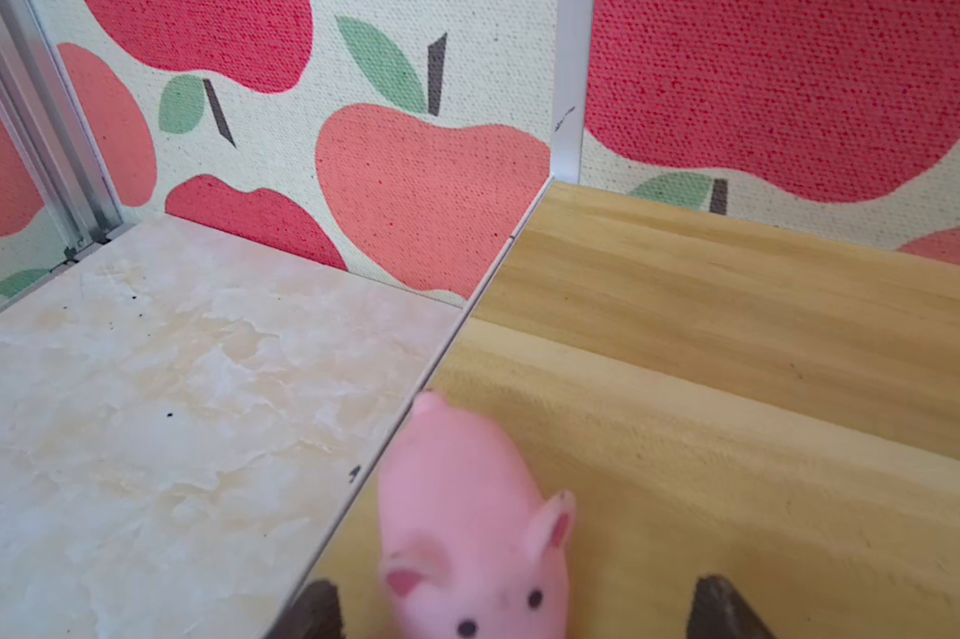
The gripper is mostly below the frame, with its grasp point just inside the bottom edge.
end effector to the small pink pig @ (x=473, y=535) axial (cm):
0.7
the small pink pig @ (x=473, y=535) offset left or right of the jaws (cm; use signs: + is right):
-0.5
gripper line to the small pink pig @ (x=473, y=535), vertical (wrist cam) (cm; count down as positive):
-0.7
